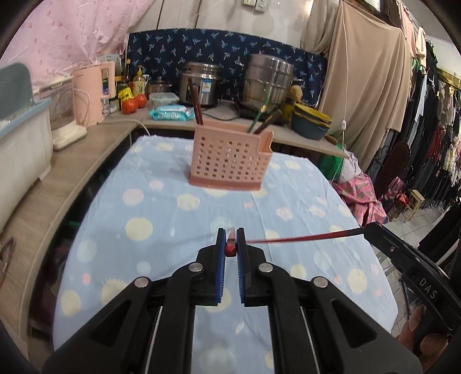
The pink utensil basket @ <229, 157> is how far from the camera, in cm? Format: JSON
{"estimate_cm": 38.0}
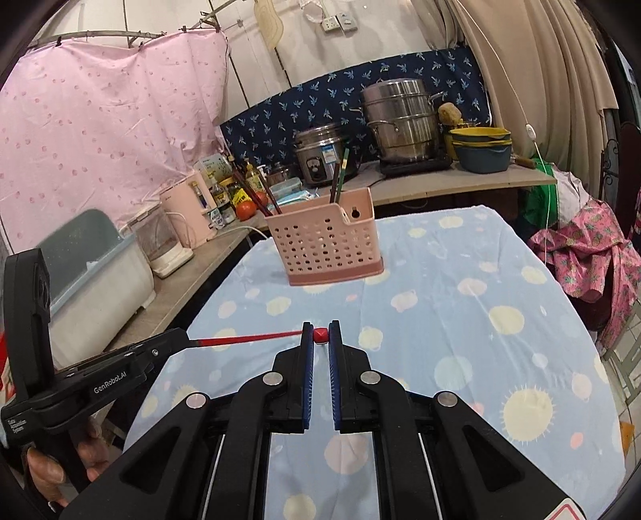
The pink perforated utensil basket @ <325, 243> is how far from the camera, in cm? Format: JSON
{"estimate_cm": 42.0}
